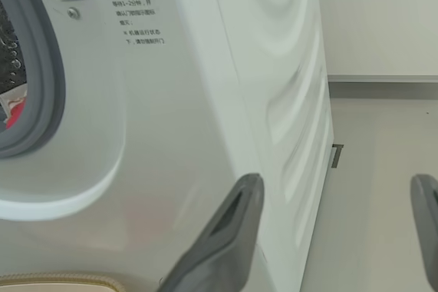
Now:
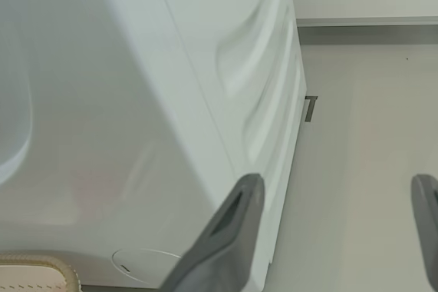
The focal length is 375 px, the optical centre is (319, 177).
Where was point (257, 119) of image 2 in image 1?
[294, 164]
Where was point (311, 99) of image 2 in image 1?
[338, 147]
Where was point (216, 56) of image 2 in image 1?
[267, 111]
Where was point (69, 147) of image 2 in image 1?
[146, 181]
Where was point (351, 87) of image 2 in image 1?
[376, 138]
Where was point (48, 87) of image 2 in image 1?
[140, 133]
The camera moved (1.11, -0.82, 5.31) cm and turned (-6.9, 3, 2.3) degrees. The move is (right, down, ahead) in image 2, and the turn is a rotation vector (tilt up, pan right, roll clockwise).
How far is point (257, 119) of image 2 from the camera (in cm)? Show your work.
Match in image 1: (294, 164)
Lens distortion: small
With the camera's turn undone = (294, 164) rotated by (6.9, -3, -2.3) degrees = (272, 120)
Parallax in x = 272 − 257 = 15 px
Pixels from centre = 272 − 319 = -47 px
Depth = (focal length × move right − pixels from centre × move ahead) ÷ parallax = (375 × 1.11 − (-47) × 5.31) ÷ 15 = (416.25 − (-249.57)) ÷ 15 = 665.82 ÷ 15 = 44.4 cm
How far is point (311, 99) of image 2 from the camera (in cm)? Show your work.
Match in image 1: (338, 147)
Lens distortion: small
With the camera's turn undone = (338, 147) rotated by (6.9, -3, -2.3) degrees = (316, 101)
Parallax in x = 316 − 311 = 5 px, too small to triangulate
Depth by eye ≈ 76.2 cm
